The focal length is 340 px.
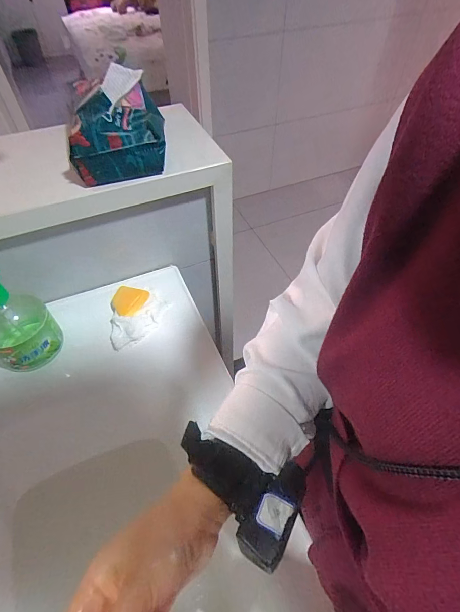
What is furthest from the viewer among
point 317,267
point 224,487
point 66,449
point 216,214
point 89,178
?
point 216,214

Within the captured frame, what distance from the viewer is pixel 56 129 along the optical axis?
0.56m

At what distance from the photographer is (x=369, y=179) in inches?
8.84

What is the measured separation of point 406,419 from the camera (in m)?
0.17

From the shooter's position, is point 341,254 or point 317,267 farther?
point 317,267

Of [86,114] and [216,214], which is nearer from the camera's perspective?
[86,114]

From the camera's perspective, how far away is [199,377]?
0.49m

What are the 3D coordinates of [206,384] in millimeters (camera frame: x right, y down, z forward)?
(-34, 114, 491)

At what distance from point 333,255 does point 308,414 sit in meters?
0.14

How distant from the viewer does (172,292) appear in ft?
1.83

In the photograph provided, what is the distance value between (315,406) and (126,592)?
0.19m

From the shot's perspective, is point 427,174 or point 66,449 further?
point 66,449

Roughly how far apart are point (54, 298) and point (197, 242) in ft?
0.81

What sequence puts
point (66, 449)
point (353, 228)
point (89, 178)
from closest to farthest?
point (353, 228) < point (89, 178) < point (66, 449)

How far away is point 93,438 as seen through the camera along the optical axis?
0.49 meters

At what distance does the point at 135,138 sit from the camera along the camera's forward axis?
0.42m

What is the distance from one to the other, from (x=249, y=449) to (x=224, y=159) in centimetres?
38.9

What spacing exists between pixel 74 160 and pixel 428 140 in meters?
0.39

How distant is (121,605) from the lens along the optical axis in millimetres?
208

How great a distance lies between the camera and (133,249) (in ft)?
1.79

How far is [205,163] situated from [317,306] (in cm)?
29.4

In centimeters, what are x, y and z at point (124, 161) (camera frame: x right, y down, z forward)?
(-13.2, -18.1, 42.7)

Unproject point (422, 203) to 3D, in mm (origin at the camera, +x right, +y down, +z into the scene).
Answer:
(97, -52, 172)
